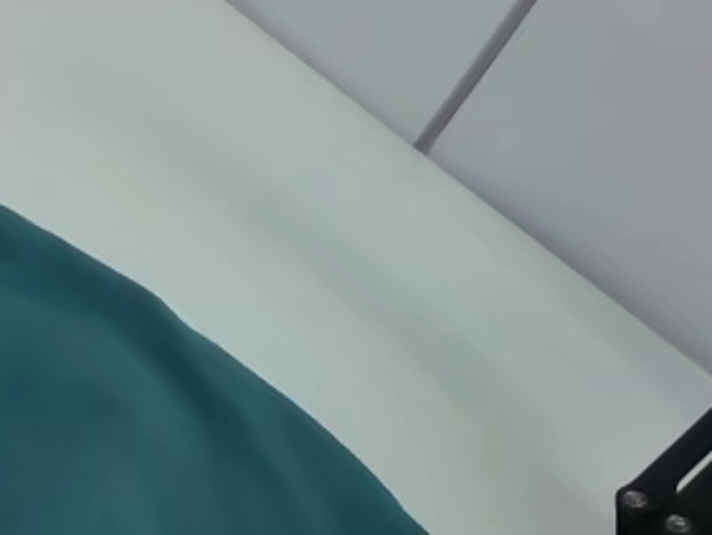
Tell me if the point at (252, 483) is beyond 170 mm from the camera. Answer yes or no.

Yes.

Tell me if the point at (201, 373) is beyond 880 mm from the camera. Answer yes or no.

No.

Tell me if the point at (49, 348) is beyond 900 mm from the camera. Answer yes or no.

No.

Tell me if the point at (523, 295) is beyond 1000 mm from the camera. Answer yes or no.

No.

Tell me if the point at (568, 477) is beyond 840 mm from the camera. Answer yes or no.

No.

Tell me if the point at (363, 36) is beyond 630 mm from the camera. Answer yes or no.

Yes.

